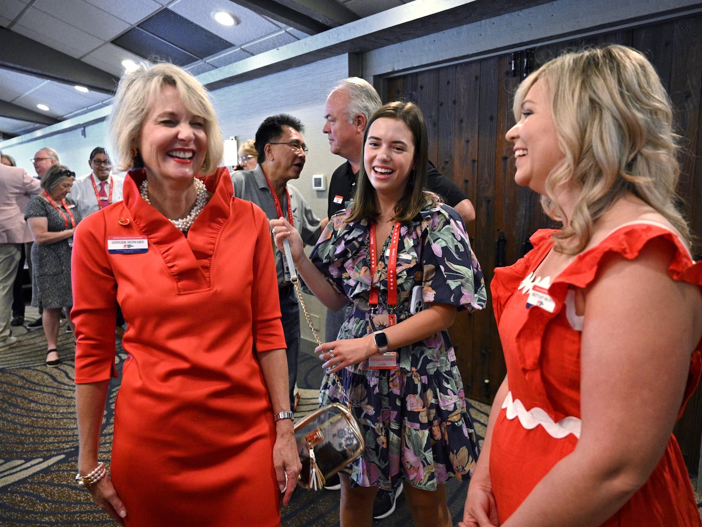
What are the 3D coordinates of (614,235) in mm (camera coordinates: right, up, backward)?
(386, 40, -651)

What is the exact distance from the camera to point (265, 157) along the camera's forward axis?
2.46 metres

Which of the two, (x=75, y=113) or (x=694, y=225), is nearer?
(x=694, y=225)

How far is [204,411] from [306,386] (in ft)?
8.73

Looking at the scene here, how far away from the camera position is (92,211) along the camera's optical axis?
14.7 ft

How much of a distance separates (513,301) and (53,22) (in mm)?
6265

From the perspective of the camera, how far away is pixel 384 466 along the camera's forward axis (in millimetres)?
1439

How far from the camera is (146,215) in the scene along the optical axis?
3.73 ft

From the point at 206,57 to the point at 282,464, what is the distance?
4.97m

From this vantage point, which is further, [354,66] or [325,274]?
[354,66]

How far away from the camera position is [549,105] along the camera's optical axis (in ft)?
2.58

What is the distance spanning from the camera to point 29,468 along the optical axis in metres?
2.62

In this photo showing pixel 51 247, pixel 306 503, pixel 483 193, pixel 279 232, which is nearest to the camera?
pixel 279 232

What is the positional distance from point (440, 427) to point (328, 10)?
321 centimetres

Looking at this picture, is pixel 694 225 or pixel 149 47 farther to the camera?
pixel 149 47

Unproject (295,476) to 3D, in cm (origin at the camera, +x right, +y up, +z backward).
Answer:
(-15, -57, -122)

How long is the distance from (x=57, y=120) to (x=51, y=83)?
1.95 meters

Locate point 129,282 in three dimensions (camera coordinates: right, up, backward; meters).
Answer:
(-0.53, -0.05, -1.11)

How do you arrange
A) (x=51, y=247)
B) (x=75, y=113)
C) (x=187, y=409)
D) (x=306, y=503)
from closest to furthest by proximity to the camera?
(x=187, y=409) → (x=306, y=503) → (x=51, y=247) → (x=75, y=113)

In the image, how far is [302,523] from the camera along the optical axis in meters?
2.14

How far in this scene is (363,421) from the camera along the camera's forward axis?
1457mm

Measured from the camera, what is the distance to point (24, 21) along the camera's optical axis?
5268 mm

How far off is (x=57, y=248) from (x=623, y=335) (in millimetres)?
4717
